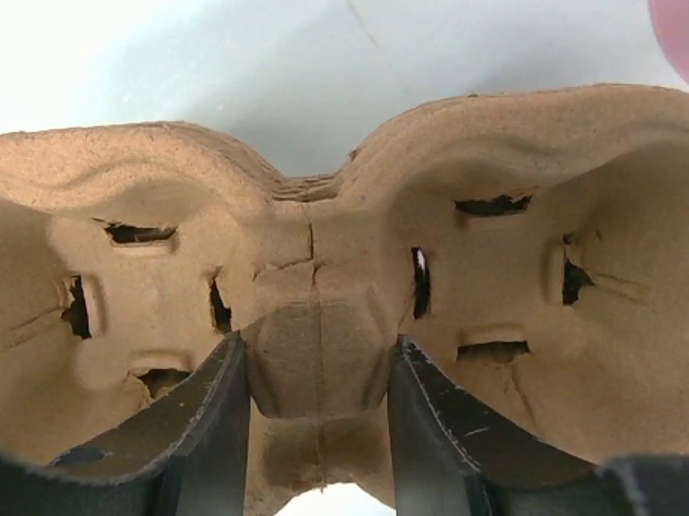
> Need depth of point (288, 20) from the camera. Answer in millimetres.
234 millimetres or so.
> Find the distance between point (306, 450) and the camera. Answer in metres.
Looks like 0.141 metres.
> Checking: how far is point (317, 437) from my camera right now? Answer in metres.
Somewhere near 0.141 metres.
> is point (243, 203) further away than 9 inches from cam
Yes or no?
No.
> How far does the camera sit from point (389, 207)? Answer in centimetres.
That's 13.2 centimetres.
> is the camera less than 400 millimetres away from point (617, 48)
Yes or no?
Yes.
